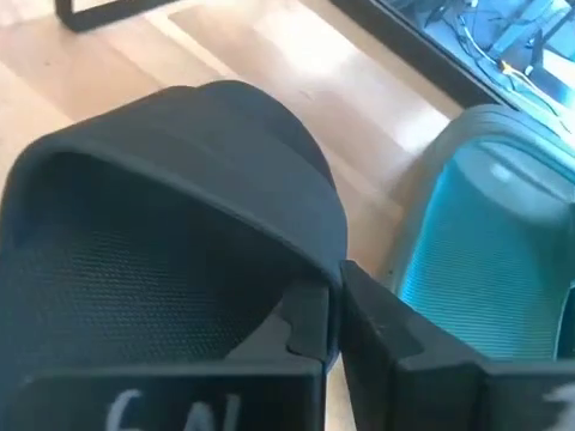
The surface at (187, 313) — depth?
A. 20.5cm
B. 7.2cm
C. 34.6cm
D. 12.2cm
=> D
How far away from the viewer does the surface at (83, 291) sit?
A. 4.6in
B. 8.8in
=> A
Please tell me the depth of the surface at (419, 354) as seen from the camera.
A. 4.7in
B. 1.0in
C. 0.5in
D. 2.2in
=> D
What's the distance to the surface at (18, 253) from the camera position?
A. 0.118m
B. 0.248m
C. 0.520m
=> A
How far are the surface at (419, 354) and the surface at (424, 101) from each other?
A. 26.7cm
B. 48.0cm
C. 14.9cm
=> A
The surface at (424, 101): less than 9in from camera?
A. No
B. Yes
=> A
